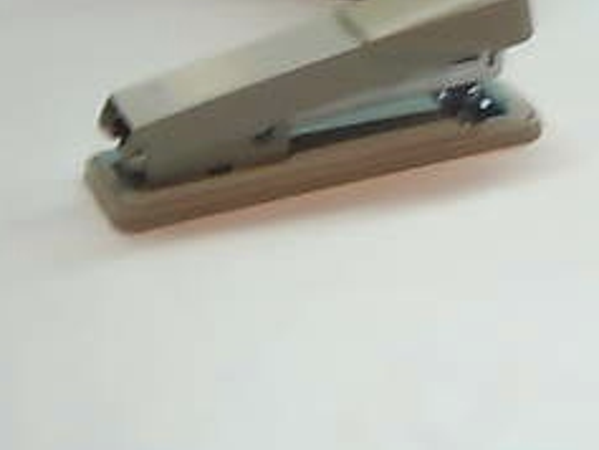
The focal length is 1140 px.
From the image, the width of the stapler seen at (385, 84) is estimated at 5 centimeters.
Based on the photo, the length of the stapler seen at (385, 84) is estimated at 13 centimeters.
